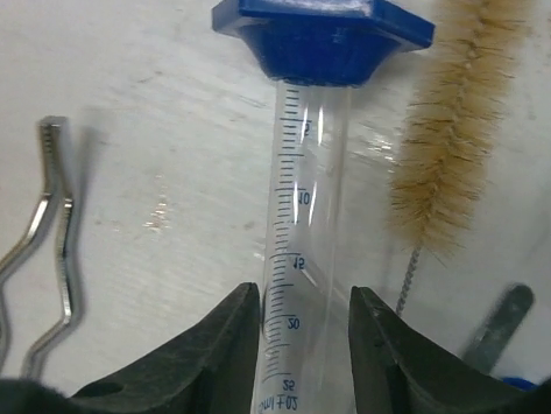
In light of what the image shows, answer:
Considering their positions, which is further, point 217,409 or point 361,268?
point 361,268

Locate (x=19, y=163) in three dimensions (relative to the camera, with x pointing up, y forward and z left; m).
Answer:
(0.014, 0.180, 0.087)

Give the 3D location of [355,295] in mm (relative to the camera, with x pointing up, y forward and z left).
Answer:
(-24, 132, -22)

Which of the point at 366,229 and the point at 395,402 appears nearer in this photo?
the point at 395,402

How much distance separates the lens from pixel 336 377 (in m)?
0.16

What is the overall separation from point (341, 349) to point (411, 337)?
0.225 feet

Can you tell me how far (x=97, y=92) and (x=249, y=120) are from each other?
0.172 ft

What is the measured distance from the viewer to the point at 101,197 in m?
0.17

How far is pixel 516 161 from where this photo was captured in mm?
150

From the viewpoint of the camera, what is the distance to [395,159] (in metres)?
0.16

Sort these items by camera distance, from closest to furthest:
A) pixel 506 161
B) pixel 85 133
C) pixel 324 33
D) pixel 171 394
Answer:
pixel 171 394 → pixel 324 33 → pixel 506 161 → pixel 85 133

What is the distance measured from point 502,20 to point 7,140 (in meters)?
0.17

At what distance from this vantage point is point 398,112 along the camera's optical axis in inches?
6.14

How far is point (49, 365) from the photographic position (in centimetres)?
18.2

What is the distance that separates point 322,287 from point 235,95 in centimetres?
6.7

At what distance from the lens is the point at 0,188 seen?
0.18 meters

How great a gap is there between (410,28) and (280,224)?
0.214ft

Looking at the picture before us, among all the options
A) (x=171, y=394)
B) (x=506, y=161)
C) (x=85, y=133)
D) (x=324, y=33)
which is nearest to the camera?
(x=171, y=394)

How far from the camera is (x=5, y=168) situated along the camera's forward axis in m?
0.18

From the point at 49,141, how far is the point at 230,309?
84 mm

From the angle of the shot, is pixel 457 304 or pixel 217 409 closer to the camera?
pixel 217 409

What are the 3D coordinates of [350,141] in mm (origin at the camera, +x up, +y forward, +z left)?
(20, 159, -24)

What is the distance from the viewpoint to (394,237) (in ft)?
0.52
